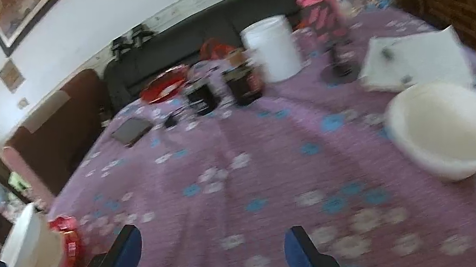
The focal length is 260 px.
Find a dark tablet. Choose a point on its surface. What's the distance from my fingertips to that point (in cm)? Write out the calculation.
Where the fingertips would meet: at (214, 232), depth ≈ 12.9 cm
Dark tablet: at (134, 129), depth ≈ 62.2 cm
Ahead = object depth - fingertip depth = 62.2 - 12.9 = 49.3 cm
Right of the fingertips ≈ -19.2 cm
Down from the fingertips ≈ -11.3 cm
Distance = sqrt(ahead^2 + right^2 + down^2) = sqrt(49.3^2 + (-19.2)^2 + (-11.3)^2) = 54.1 cm
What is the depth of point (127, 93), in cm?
168.5
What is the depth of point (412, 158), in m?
0.208
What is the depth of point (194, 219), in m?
0.301
